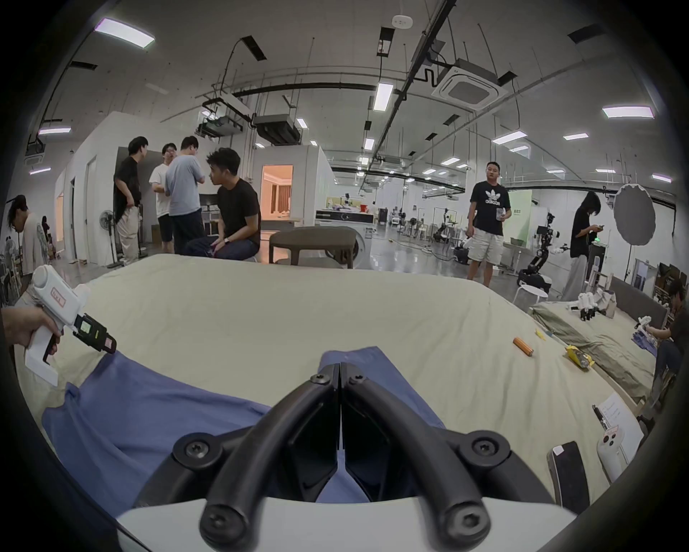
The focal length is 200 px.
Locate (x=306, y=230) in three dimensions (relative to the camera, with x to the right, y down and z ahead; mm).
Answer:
(-212, -261, 1115)

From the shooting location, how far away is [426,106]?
5.099 m

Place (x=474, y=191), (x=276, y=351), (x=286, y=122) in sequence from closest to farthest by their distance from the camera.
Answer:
(x=276, y=351) → (x=474, y=191) → (x=286, y=122)

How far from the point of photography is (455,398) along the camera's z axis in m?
0.281

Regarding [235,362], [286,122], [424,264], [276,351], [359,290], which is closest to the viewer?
[235,362]

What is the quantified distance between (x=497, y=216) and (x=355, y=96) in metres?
6.598

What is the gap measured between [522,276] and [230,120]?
817.2 centimetres

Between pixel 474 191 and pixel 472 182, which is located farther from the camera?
pixel 472 182

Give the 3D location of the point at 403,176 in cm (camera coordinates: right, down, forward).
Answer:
(224.1, -377.1, 694.8)

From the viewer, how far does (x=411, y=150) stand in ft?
23.653

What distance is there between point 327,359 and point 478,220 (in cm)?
249.0

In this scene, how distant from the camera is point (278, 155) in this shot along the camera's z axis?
5.982m

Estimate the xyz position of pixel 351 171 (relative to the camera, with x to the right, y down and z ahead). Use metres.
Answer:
(0.241, -3.961, 7.090)

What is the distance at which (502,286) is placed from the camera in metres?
2.933

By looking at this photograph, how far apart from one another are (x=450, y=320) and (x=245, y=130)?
7.441m

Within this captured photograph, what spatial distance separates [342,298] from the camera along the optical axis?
0.662 m

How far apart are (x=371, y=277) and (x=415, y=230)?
23.047 ft

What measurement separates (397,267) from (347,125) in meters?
6.857

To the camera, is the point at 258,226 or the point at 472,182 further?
the point at 472,182

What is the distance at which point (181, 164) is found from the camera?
4.721 ft

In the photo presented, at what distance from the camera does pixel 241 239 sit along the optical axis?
4.690 ft

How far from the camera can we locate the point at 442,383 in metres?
0.319
